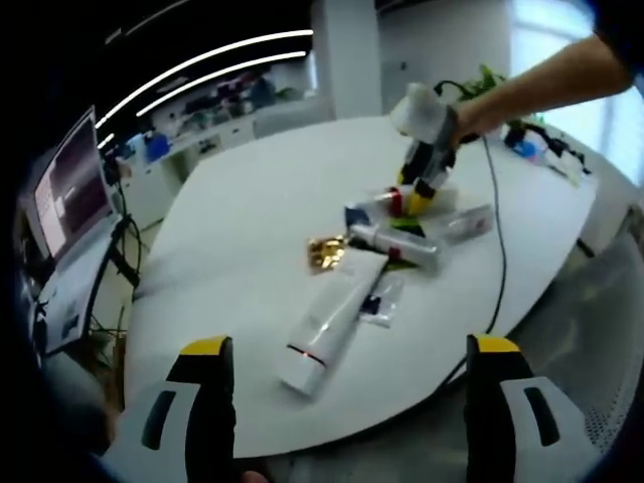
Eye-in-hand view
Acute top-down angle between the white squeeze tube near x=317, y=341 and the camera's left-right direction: 58 deg
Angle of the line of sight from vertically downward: 48 deg
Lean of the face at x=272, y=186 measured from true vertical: 90 deg
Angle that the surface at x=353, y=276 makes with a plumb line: 82 deg
